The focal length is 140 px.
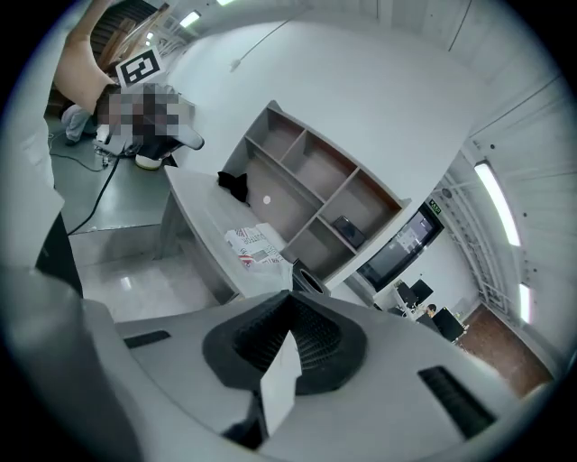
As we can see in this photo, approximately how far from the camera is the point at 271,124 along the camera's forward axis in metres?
0.741

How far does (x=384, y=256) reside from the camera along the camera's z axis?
299.0 centimetres

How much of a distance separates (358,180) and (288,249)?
0.507 metres

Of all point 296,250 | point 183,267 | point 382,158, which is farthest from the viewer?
point 183,267

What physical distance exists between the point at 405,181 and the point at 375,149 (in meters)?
0.221

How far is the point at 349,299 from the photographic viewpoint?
8.221 ft

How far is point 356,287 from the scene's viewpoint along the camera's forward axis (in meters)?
2.935

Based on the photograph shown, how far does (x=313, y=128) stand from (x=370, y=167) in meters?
0.383

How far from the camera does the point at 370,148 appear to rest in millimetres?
583

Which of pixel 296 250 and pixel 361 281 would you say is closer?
pixel 296 250

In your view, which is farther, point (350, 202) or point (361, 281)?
point (361, 281)

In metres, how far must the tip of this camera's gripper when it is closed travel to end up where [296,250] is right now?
0.694

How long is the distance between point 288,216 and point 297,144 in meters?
0.389

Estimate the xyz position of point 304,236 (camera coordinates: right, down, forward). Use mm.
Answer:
(74, 61, 767)

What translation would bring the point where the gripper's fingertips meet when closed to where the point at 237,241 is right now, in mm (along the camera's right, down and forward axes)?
(-194, 4, 381)

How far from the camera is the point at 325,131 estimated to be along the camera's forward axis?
650 millimetres

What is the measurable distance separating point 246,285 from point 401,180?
816 mm

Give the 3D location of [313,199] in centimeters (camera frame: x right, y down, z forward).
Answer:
(11.7, -14.0, 71.4)

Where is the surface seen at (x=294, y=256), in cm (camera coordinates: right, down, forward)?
(1.8, 17.7, 77.4)

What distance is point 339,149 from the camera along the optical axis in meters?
0.534

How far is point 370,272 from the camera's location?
3.139m

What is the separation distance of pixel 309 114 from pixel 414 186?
69.2 cm

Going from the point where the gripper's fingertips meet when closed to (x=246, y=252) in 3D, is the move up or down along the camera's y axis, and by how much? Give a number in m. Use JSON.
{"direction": "down", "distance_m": 0.042}

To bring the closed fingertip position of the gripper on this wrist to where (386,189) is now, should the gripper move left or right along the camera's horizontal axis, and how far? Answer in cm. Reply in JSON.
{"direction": "right", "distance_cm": 39.6}

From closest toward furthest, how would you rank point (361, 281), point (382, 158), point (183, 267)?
1. point (382, 158)
2. point (183, 267)
3. point (361, 281)

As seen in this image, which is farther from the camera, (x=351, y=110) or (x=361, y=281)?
(x=361, y=281)

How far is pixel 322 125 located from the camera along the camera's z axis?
0.649 meters
